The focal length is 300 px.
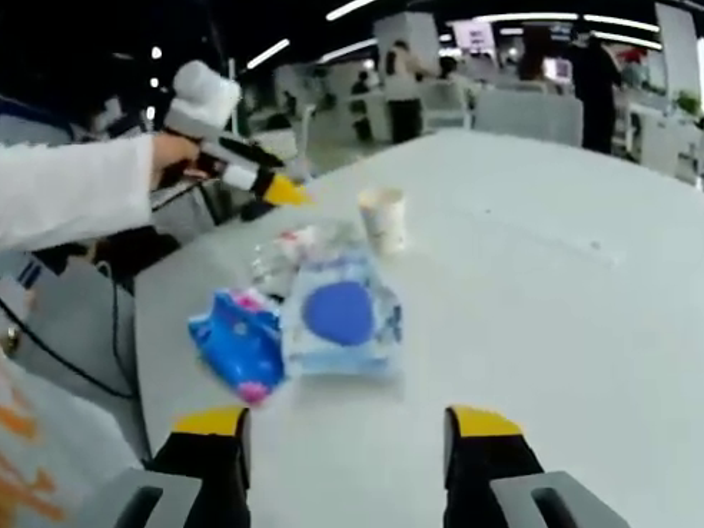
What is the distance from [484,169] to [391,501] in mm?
677

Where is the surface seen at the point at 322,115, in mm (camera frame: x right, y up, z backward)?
(-438, 2340, -4351)

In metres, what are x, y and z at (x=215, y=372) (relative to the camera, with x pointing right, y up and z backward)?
(-0.158, -0.126, -0.312)

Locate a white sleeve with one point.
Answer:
(37, 189)

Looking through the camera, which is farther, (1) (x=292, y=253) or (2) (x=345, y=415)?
(1) (x=292, y=253)

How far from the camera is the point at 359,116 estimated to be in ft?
13.593

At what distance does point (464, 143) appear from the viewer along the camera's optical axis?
851 mm

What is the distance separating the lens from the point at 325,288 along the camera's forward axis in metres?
0.364

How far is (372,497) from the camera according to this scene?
0.176 meters

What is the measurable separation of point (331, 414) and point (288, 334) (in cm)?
8.8

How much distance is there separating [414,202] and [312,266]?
0.261 meters

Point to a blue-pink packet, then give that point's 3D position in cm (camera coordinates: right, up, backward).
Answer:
(235, 344), at (-12.2, -8.4, -29.5)

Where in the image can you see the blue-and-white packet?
[342,315]

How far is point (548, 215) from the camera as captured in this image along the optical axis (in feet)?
1.415

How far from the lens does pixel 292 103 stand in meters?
4.325

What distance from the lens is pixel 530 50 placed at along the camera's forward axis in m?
2.081

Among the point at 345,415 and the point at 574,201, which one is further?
the point at 574,201

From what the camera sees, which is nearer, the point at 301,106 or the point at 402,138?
the point at 402,138

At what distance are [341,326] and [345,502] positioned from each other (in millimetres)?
173

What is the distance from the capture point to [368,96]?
391.1 cm

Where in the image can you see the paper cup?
(382,218)
